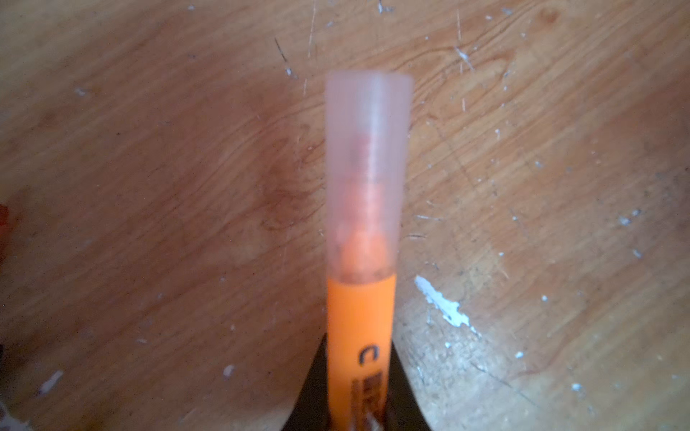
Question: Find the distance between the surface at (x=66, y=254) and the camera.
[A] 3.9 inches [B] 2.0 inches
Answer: [A] 3.9 inches

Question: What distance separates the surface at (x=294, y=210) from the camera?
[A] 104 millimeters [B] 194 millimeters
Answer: [A] 104 millimeters

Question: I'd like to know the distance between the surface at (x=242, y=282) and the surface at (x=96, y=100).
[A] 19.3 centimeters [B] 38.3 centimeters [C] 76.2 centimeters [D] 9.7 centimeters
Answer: [D] 9.7 centimeters

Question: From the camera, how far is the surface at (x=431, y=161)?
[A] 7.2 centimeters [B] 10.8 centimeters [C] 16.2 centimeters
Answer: [B] 10.8 centimeters

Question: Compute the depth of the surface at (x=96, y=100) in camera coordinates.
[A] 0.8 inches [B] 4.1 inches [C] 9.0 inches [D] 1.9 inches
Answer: [B] 4.1 inches

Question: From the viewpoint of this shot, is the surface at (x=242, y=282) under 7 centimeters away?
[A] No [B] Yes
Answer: [A] No

